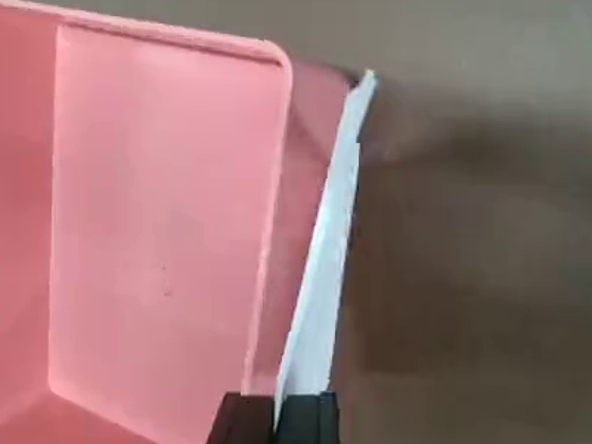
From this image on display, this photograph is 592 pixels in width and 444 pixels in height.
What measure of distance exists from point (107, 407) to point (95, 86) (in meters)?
0.25

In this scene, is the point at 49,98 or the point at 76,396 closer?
the point at 49,98

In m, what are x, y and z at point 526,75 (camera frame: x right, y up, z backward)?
(0.118, 0.075, -0.291)

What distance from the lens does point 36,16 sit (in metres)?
0.38

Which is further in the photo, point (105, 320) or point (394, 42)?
point (105, 320)

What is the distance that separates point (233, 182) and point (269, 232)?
0.416ft

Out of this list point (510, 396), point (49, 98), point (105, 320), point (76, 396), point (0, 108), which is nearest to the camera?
point (510, 396)

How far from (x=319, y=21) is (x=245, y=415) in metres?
0.26

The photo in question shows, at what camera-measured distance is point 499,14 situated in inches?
11.46

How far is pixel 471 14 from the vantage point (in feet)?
0.97

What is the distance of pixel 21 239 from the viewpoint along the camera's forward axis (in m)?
0.43

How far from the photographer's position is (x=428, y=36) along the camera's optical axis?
30.8 centimetres

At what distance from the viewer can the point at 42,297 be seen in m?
0.46

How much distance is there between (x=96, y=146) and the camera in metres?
0.41

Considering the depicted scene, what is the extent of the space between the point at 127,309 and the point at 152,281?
3.6cm

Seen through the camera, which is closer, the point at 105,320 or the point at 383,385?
the point at 383,385

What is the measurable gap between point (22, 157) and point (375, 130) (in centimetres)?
25.2

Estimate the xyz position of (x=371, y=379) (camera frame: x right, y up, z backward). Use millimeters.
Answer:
(48, -102, -362)

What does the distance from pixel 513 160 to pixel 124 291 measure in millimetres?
289

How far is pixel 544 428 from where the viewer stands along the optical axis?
0.32 m

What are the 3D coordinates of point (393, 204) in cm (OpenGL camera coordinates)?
(5.7, 1.0, -33.4)

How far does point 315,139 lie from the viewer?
0.910 feet

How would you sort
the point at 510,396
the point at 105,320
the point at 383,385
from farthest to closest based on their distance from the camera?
the point at 105,320 → the point at 383,385 → the point at 510,396
